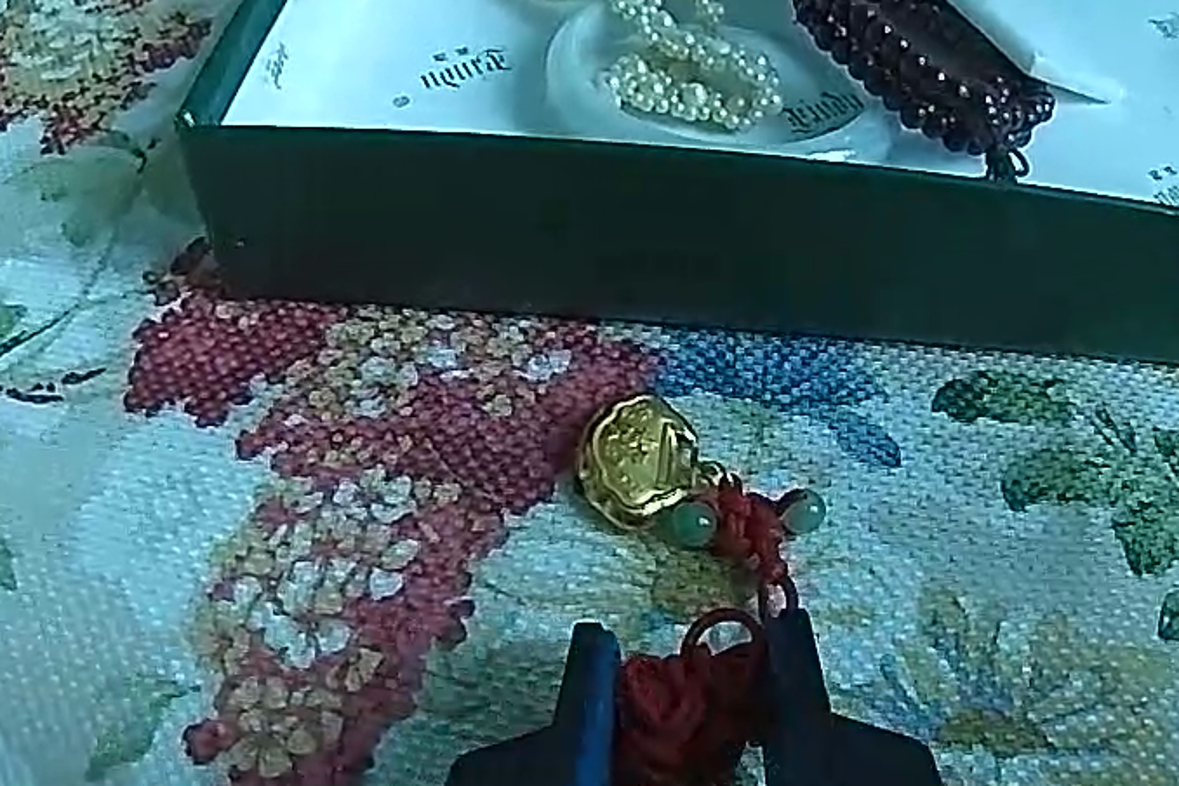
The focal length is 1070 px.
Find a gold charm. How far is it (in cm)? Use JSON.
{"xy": [637, 461], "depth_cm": 15.0}
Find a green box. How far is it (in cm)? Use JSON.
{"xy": [433, 195], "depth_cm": 14.5}
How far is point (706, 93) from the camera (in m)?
0.199
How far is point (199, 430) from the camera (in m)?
0.148
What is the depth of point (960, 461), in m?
0.158
